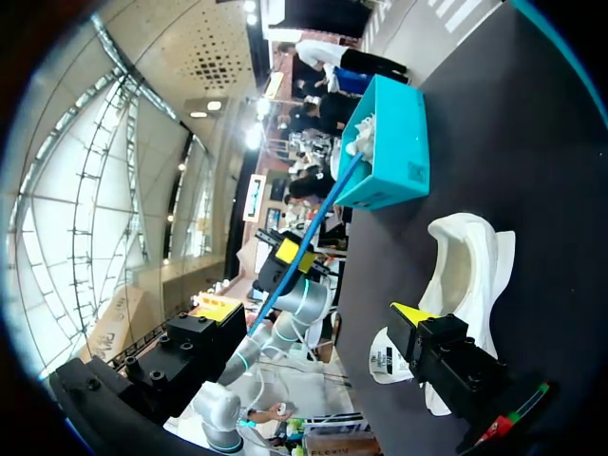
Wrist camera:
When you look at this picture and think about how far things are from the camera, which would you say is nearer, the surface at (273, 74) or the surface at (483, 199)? surface at (483, 199)
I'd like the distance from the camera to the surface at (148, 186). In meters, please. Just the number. 3.87
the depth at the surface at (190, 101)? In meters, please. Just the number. 4.29
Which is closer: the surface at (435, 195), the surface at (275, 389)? surface at (435, 195)
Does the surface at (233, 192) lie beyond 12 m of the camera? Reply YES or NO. NO
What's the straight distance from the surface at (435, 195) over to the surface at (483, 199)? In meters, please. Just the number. 0.13
